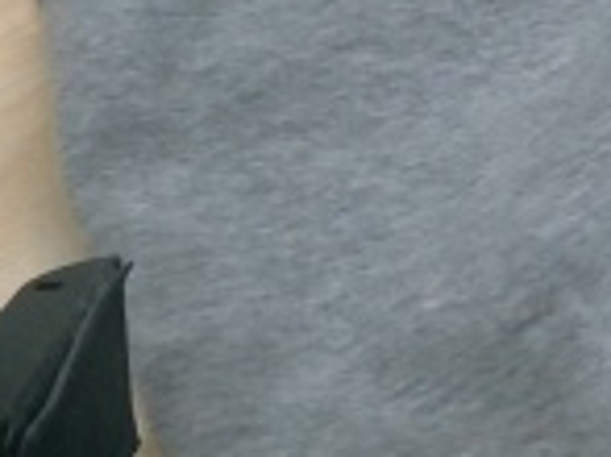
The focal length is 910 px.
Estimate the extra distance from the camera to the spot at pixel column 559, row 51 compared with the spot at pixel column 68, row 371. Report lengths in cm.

Roughly 8.5cm farther from the camera.

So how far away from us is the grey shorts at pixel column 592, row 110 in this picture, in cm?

It's about 15.4cm away.

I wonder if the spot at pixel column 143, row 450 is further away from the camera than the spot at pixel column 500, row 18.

no

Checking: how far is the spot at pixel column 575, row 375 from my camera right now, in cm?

Its depth is about 12.6cm.

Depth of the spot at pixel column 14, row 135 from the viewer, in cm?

It's 14.9cm away.

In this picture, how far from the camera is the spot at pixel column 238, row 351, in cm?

Approximately 13.2cm.

